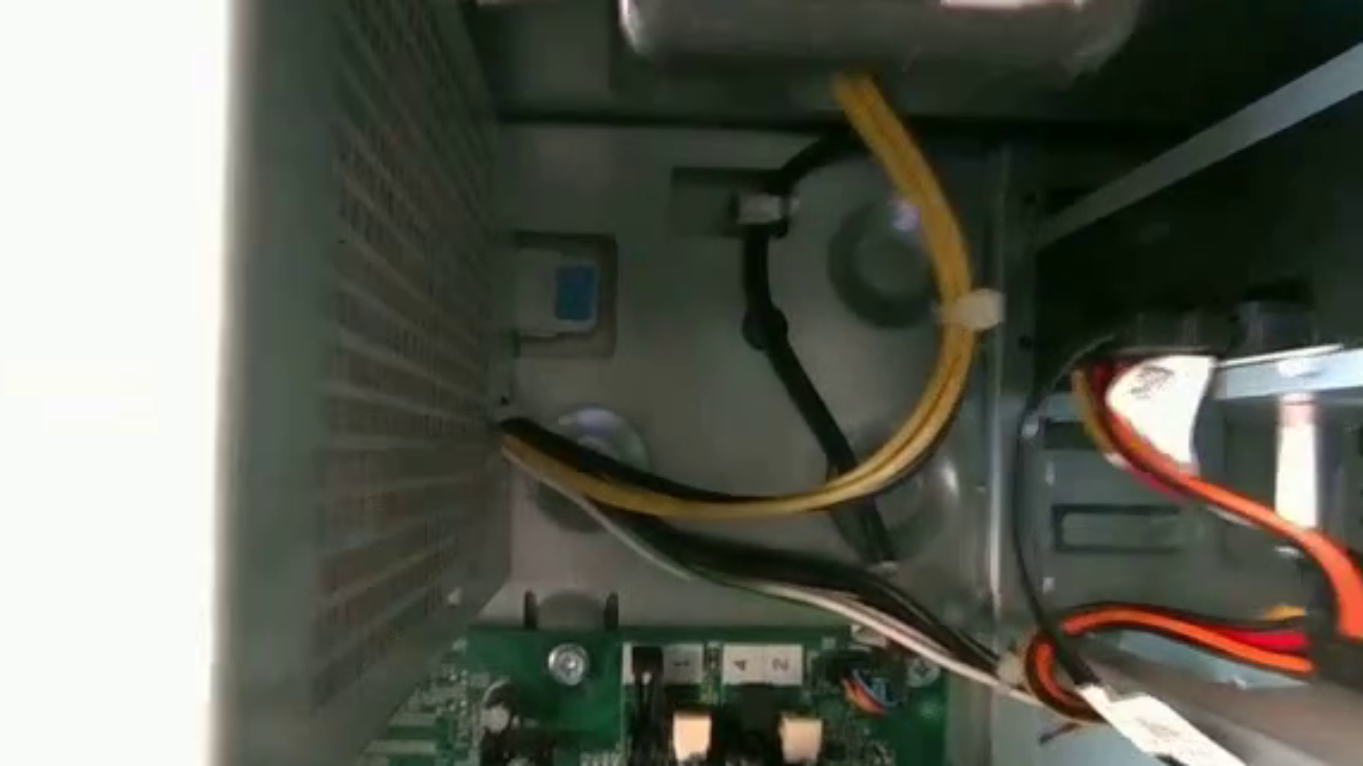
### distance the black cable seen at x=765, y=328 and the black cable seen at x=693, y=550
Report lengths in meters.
Approximately 0.052 meters.

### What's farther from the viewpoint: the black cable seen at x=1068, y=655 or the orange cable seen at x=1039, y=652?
The orange cable is farther.

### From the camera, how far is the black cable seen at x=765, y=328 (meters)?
Approximately 0.205 meters.

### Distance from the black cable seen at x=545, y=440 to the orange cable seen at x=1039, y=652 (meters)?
Best guess: 0.099 meters.

